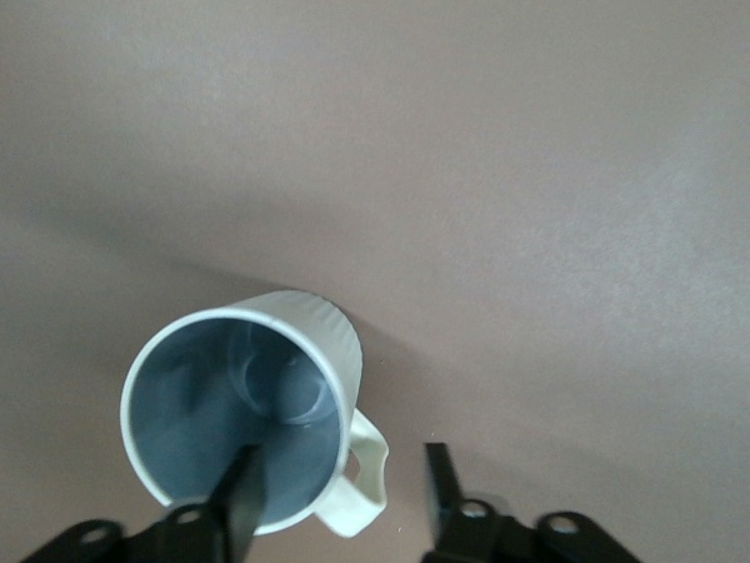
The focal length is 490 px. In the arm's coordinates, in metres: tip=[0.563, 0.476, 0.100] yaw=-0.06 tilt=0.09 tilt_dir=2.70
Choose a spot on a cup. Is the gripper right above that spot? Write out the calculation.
Cup: pixel (255, 410)
Where the gripper would land: (347, 457)
Offset right in the picture: about -0.057 m
Offset up in the picture: about -0.009 m (as if seen from straight overhead; perspective puts the point's pixel above the landing spot)
Picture right, in the arm's axes = (cos(yaw), sin(yaw)) = (cos(-0.06), sin(-0.06)) = (0.998, -0.060)
Picture up, in the arm's axes = (-sin(yaw), cos(yaw)) = (0.060, 0.998)
Move = offset right * picture right + offset up * picture up = -0.057 * (0.998, -0.060) + (-0.009) * (0.060, 0.998) = (-0.057, -0.006) m
Goal = tip + move = (0.563, 0.476) + (-0.057, -0.006) = (0.506, 0.470) m
Distance to move = sqrt((-0.057)^2 + (-0.006)^2) = 0.057 m
Lined up (within 0.02 m)? 0.057 >= 0.02, so no
